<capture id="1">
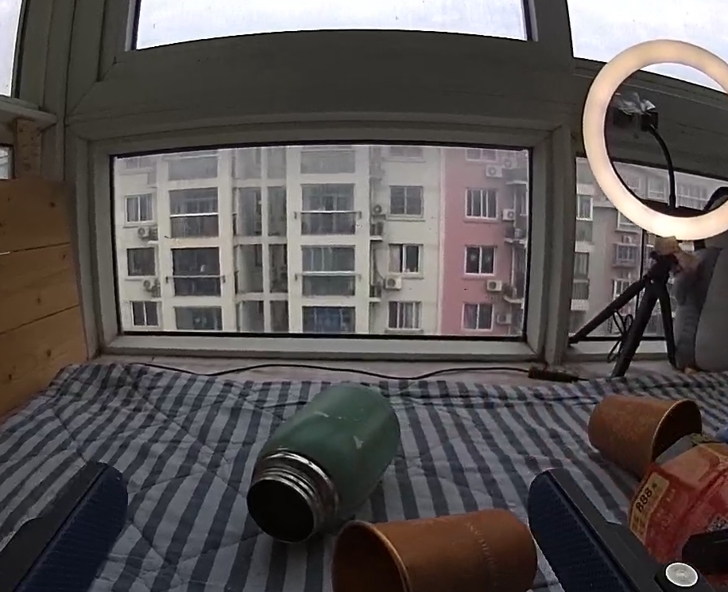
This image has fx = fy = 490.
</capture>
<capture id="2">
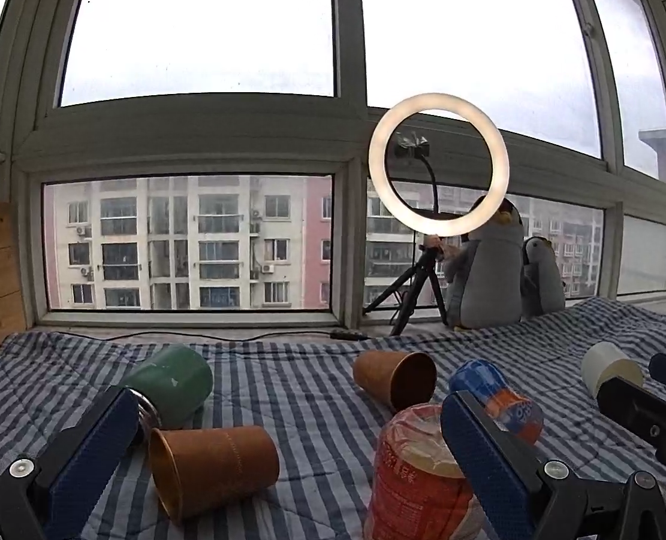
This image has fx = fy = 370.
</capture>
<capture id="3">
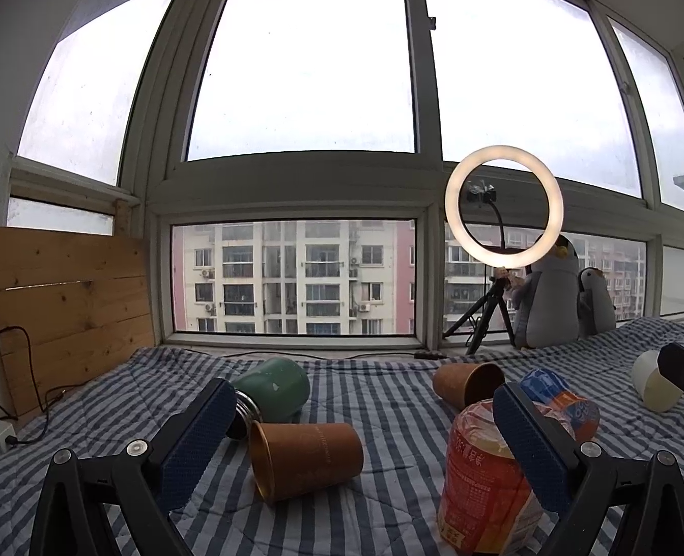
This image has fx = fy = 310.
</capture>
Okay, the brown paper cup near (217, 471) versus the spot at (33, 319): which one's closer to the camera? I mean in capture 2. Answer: brown paper cup near (217, 471)
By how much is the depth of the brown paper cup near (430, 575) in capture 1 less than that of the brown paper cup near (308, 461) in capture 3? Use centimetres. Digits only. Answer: 3.4
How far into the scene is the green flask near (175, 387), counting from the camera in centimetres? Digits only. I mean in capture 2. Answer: 31.2
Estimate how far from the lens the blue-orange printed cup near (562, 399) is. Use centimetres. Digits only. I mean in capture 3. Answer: 23.9
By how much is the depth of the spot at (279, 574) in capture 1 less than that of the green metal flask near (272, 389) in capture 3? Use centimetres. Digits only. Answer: 8.1
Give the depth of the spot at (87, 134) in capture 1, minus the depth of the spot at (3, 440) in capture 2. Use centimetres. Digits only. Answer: 38.7
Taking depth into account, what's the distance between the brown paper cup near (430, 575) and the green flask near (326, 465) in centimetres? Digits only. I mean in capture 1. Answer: 11.0
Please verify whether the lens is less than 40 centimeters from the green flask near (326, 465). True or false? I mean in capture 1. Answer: true
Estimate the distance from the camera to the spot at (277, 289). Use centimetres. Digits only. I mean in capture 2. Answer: 75.6
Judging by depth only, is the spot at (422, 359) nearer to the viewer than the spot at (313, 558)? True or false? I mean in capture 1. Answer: false
